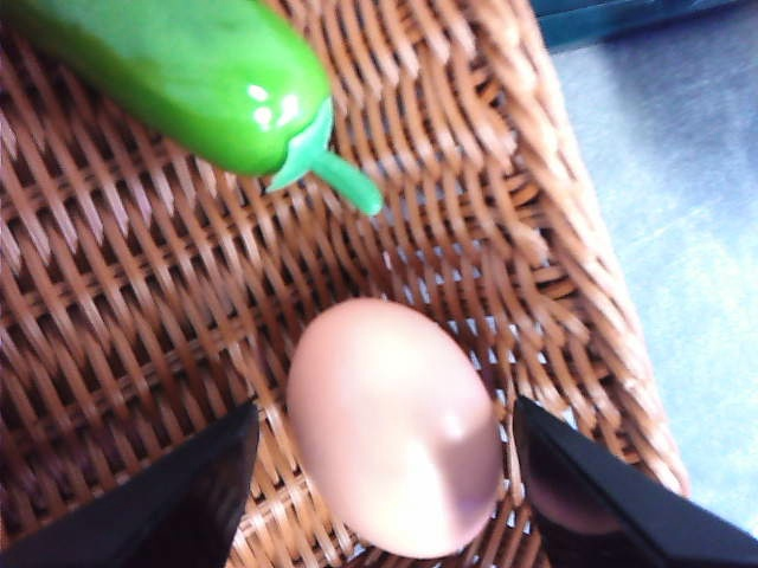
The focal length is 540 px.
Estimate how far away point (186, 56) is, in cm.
9.3
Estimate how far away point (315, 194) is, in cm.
13.6
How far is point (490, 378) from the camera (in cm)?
13.1
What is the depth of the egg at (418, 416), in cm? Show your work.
Physical size ≈ 4.3 cm
Endpoints: (306, 472), (483, 384)
Size in pixels = √((483 - 306)² + (472 - 384)²) = 198 px
Distance from the camera = focal length × physical size / size in pixels = 540 × 4.3 / 198 = 11.7 cm
